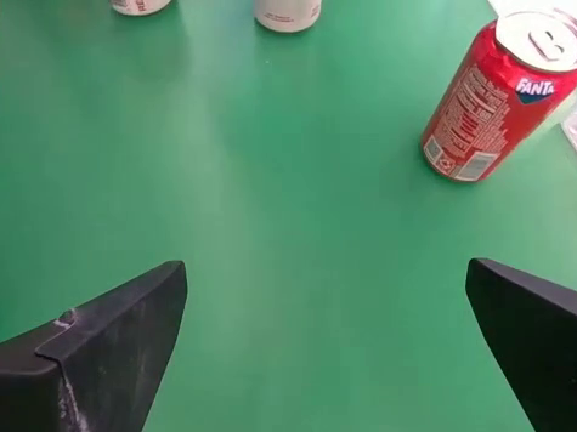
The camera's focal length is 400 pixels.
Point (555, 91) appears at a camera distance of 21.9 centimeters.
Measured from the camera, point (337, 294) sits behind point (136, 386) by 20.0 centimeters.
The depth of point (160, 267) is 10.0 centimeters.
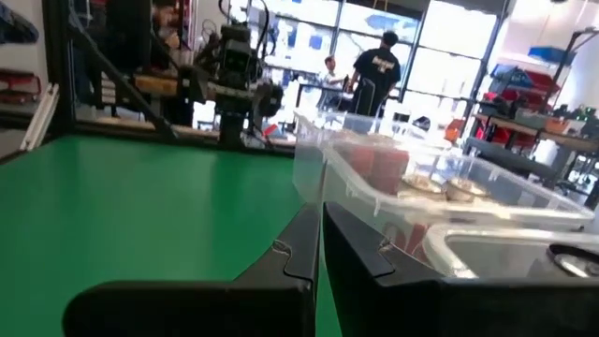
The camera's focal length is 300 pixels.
Point (439, 300) appears at a camera distance of 3.6 centimeters.
Measured from the camera, point (223, 175) sits behind point (119, 179) by 10.3 centimeters.
The depth of point (253, 162) is 77.6 centimeters.
